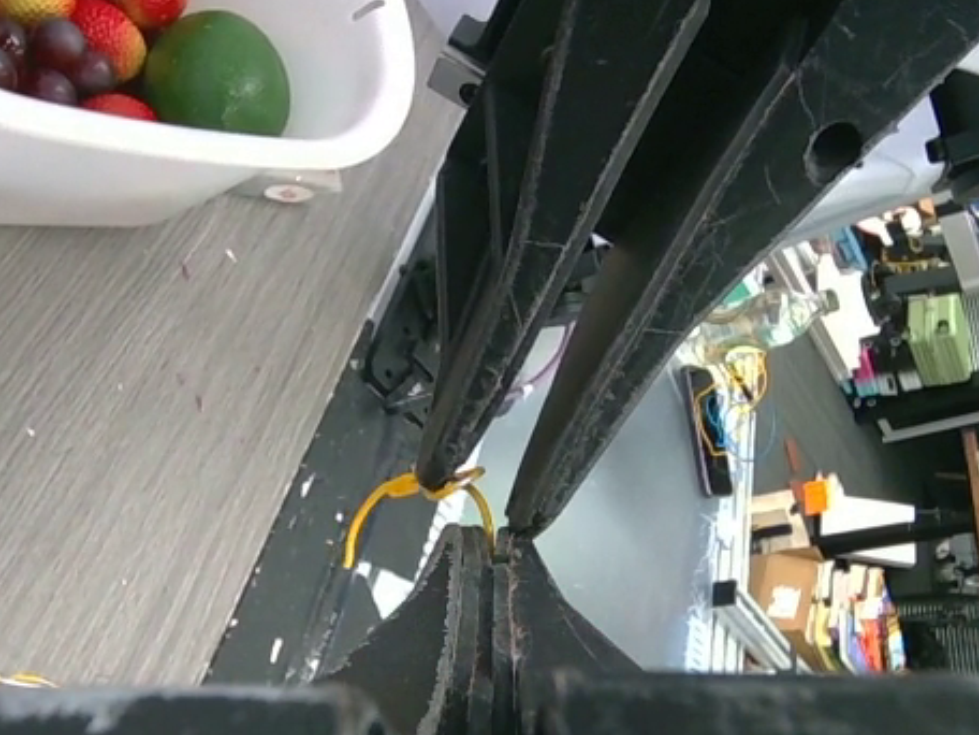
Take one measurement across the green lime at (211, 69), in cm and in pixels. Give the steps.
Real span: about 6.1 cm
Edges: (147, 63), (286, 77)
Span in pixels = sqrt((286 - 147)^2 + (77 - 63)^2) = 140 px
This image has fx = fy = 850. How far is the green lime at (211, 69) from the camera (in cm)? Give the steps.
Distance from the camera = focal length * real span / span in pixels = 850 * 6.1 / 140 = 37.0 cm
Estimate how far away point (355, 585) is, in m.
0.49
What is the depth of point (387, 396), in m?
0.55
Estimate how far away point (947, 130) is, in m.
0.44
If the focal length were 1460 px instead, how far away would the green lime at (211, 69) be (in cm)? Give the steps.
Distance from the camera = focal length * real span / span in pixels = 1460 * 6.1 / 140 = 63.6 cm
